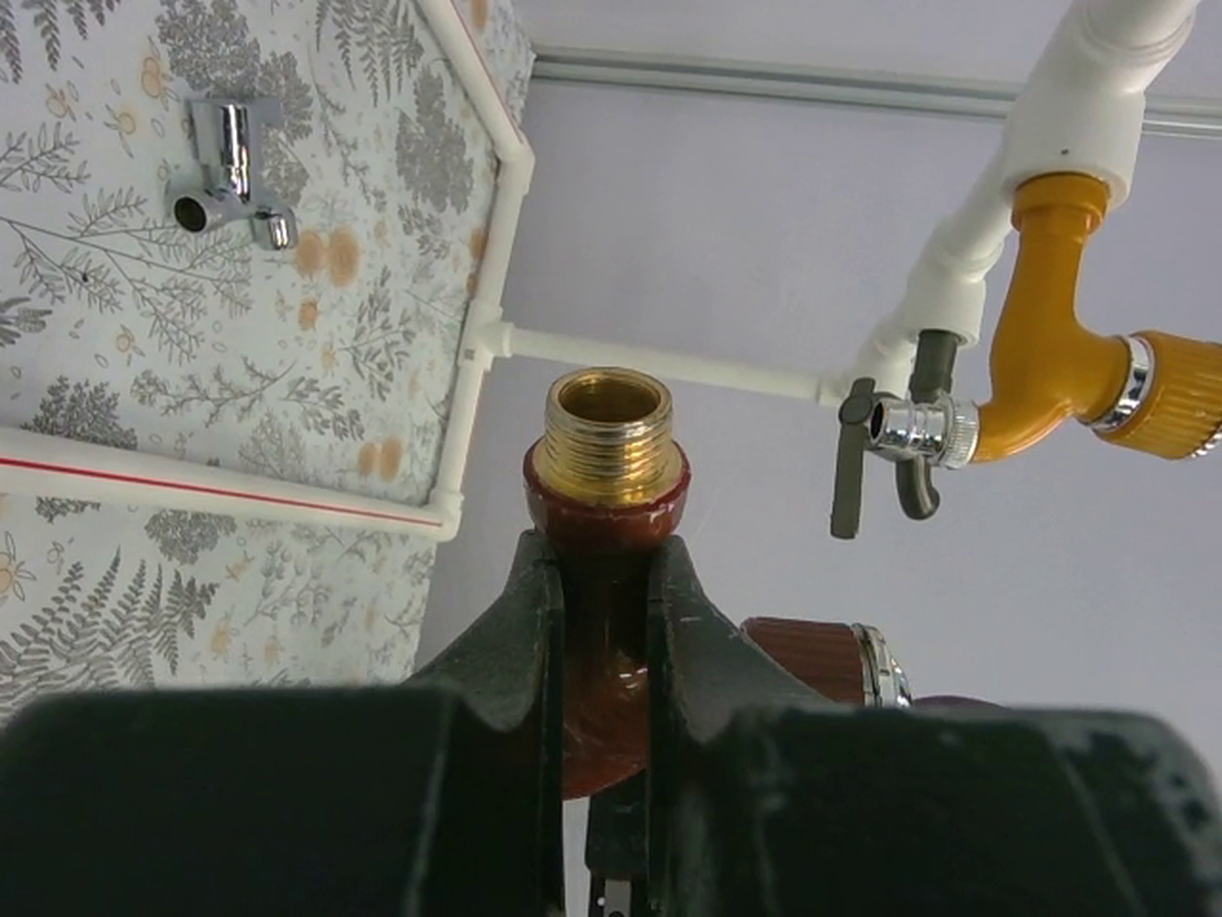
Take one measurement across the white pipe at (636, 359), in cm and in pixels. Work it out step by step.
Actual size ≈ 31.5 cm
Edges: (499, 338), (828, 389)
Size in the image = √((828 - 499)² + (389 - 338)²) = 333 px
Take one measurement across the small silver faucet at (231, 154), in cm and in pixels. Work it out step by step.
Actual size ≈ 5.6 cm
Edges: (230, 101), (233, 221)
Size in the image = √((233 - 230)² + (221 - 101)²) = 120 px
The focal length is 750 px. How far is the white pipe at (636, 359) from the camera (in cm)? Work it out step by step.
Depth = focal length · actual size / size in the image = 750 · 31.5 / 333 = 70.9 cm
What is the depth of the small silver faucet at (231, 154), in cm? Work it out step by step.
Depth = focal length · actual size / size in the image = 750 · 5.6 / 120 = 35.0 cm
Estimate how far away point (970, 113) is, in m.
0.779
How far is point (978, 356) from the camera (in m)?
0.725
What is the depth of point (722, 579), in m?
0.792
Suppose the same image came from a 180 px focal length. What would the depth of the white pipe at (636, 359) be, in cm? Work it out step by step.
Depth = focal length · actual size / size in the image = 180 · 31.5 / 333 = 17.0 cm
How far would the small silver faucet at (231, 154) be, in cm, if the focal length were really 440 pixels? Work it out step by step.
Depth = focal length · actual size / size in the image = 440 · 5.6 / 120 = 20.5 cm
